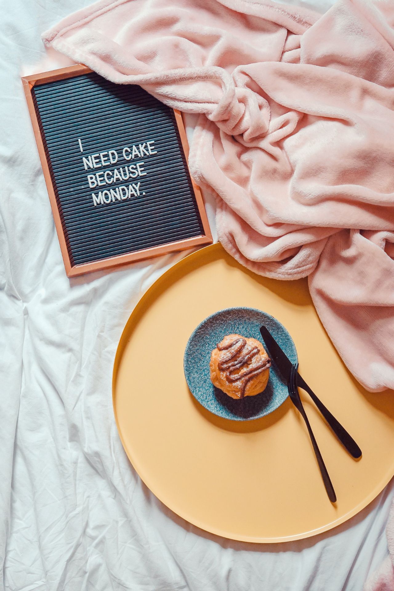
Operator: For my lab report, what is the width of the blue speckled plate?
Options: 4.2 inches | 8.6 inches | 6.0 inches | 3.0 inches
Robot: 6.0 inches
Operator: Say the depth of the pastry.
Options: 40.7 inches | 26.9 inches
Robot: 26.9 inches
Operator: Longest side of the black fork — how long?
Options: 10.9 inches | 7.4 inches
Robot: 7.4 inches
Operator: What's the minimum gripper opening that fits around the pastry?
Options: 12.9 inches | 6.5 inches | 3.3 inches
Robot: 3.3 inches
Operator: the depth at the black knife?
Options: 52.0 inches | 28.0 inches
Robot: 28.0 inches
